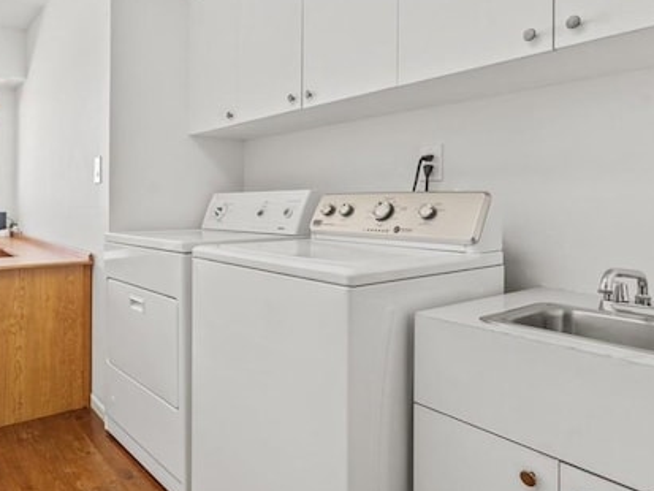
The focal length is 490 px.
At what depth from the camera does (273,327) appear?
4.12ft

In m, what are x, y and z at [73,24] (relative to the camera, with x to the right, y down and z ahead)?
(-1.45, -1.27, 2.55)

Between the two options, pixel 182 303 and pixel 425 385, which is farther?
pixel 182 303

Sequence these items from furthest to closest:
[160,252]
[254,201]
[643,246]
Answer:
[254,201], [160,252], [643,246]

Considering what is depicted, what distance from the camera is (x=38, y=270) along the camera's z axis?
2220mm

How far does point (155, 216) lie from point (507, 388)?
1.79m

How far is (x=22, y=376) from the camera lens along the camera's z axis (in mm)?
2199

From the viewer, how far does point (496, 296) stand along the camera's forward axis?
1.46 metres

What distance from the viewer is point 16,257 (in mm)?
2454

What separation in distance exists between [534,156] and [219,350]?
1137 mm

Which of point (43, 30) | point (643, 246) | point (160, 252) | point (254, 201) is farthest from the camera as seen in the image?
point (43, 30)

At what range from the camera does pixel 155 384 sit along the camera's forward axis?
177 centimetres

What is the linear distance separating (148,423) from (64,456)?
460mm

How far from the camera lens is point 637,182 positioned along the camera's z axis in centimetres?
143

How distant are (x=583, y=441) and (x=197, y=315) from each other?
41.1 inches

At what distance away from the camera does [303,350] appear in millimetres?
1181

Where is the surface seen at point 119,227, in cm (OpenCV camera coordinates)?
(-98, -8, 218)

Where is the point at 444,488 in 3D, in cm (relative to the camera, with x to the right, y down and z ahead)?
(25, 53, 116)

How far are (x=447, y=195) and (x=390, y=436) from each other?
73 centimetres

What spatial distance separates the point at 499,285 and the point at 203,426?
100 cm

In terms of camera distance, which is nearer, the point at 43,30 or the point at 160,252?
the point at 160,252

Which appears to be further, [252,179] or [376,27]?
[252,179]

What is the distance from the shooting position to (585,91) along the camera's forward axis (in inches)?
58.9
